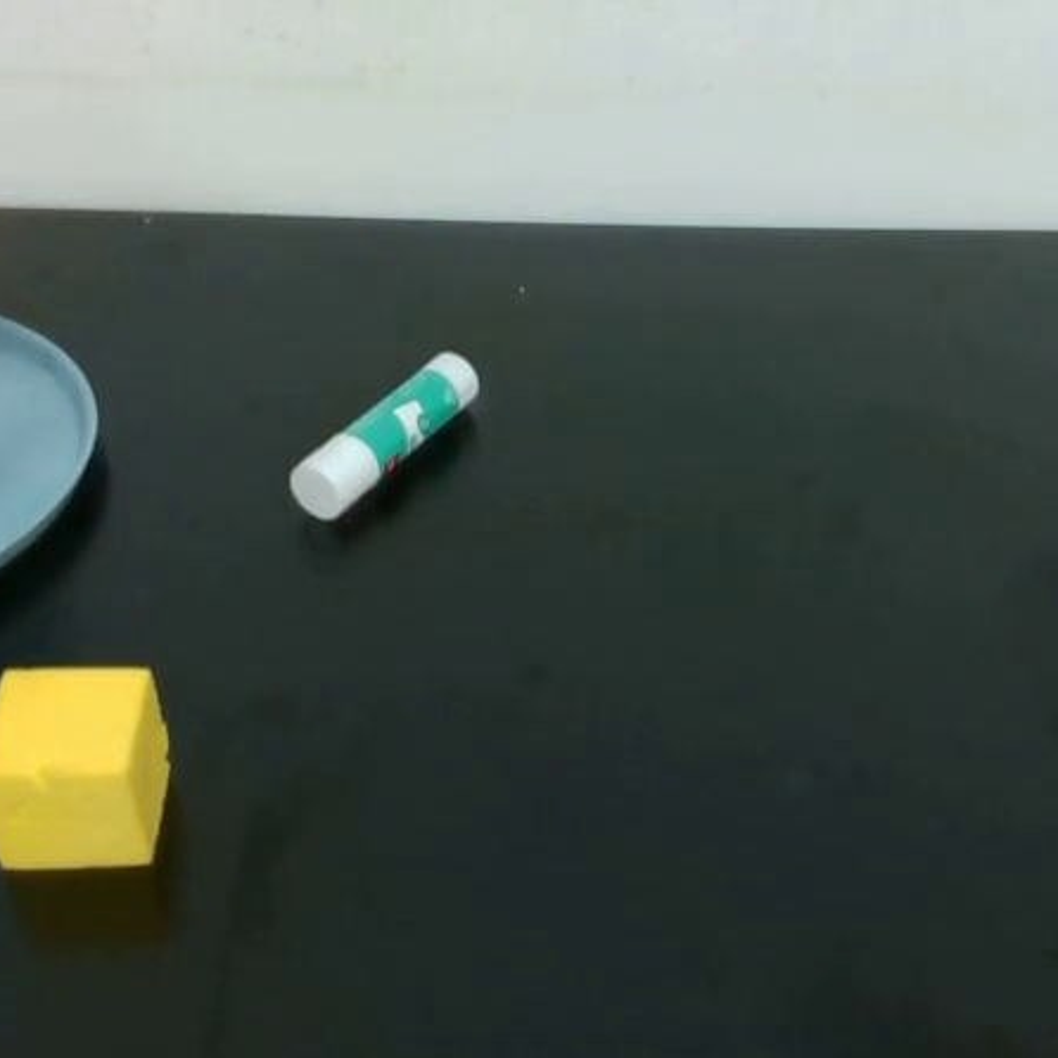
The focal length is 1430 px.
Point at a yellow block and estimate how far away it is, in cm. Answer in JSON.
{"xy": [72, 769], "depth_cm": 30.0}
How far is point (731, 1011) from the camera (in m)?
0.300
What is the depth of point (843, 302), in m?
0.522
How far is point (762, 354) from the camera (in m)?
0.492
